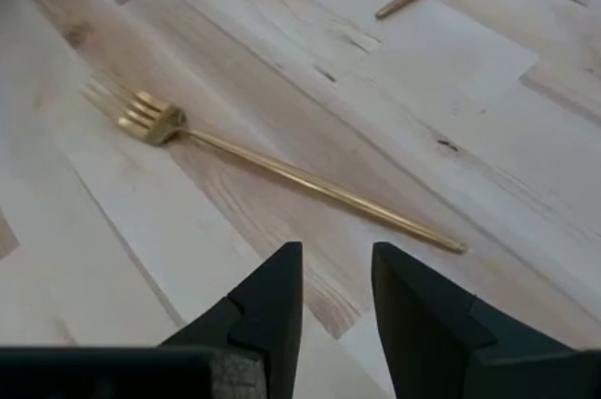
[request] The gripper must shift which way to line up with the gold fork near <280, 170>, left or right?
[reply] Left, I think.
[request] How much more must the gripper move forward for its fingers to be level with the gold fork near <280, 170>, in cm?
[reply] Close to 11 centimetres.
